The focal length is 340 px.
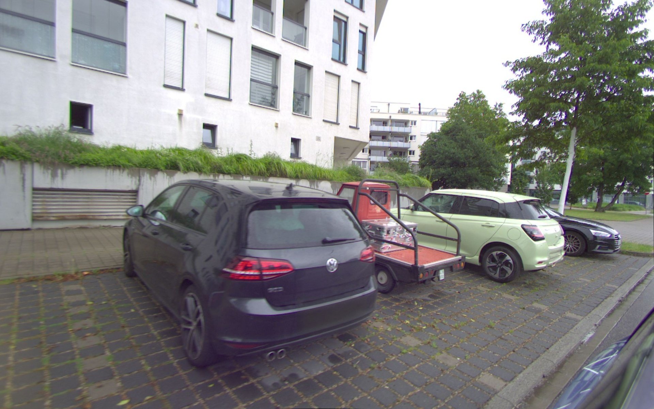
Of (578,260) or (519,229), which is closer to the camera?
(519,229)

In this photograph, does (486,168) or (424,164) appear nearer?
(486,168)

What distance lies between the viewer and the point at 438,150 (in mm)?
45416

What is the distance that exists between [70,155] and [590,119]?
14.3m

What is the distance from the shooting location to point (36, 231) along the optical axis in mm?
7063

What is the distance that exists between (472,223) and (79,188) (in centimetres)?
835

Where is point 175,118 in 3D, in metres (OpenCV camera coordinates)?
(-5.12, -2.75, 11.75)

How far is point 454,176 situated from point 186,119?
135ft

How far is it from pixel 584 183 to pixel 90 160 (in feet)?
146

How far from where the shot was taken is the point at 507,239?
5.69 metres

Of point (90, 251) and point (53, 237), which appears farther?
point (53, 237)

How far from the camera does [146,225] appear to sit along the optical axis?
4167mm

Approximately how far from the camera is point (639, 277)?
22.0ft

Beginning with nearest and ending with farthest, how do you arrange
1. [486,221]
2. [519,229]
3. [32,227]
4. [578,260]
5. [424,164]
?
[519,229] < [486,221] < [32,227] < [578,260] < [424,164]

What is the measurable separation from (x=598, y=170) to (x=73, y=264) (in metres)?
42.7

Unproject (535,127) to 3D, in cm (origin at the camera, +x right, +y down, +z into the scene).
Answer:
(826, -271, 1312)

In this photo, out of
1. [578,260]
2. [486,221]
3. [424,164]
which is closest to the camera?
[486,221]

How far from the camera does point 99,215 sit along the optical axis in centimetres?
806

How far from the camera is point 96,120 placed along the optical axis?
33.7 ft

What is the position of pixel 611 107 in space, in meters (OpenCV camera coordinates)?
(10.17, -3.16, 11.89)

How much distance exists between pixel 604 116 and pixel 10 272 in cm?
1647

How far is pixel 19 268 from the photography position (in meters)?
4.50

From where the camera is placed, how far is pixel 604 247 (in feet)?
27.5
